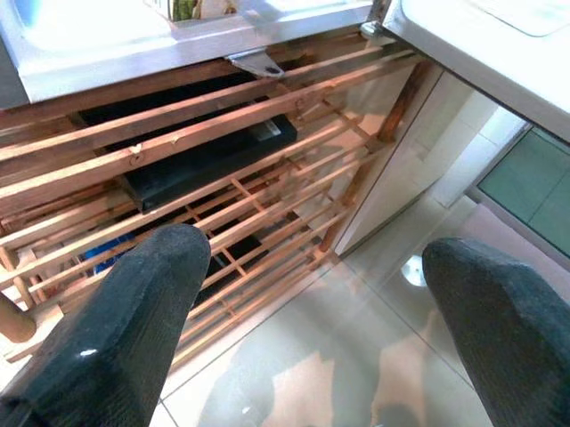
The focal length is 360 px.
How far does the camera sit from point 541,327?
0.061 m

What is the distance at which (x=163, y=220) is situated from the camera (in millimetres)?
461

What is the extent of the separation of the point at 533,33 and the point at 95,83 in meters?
0.348

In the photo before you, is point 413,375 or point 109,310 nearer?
point 109,310

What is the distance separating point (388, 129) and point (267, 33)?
0.348m

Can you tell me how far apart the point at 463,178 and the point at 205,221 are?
0.992 m

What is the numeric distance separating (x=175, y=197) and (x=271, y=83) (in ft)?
0.640

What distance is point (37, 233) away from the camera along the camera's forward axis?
394mm

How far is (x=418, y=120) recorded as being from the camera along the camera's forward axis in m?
0.627

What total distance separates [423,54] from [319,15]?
11.7 cm

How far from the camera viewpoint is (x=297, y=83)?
0.368 m

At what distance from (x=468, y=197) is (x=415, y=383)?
75.4 centimetres

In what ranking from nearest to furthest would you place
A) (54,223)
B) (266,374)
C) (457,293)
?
1. (457,293)
2. (54,223)
3. (266,374)

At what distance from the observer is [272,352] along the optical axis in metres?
0.836

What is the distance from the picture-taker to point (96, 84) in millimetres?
263

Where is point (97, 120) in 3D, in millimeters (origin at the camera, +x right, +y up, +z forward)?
(-156, 75, 294)

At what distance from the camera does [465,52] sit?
0.325 m

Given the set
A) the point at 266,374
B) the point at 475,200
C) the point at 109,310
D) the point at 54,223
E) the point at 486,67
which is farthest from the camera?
the point at 475,200

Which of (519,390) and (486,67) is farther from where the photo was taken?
(486,67)

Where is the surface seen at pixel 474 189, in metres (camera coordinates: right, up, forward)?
(0.677, 0.085, 1.308)

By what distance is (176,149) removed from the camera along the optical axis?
0.921 ft

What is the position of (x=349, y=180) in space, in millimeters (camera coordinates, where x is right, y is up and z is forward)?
(128, 68, 758)

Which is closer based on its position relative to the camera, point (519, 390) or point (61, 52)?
point (519, 390)
